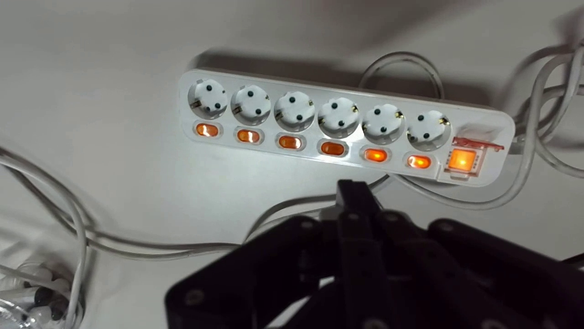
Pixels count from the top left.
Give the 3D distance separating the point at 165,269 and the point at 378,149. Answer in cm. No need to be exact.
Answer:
32 cm
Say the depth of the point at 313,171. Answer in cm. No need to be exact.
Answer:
39 cm
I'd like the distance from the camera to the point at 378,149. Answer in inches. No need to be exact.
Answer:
13 in
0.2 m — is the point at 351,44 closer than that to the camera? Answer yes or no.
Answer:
no
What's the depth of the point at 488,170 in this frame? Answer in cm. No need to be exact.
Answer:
32 cm
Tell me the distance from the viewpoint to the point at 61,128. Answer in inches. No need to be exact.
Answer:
15 in
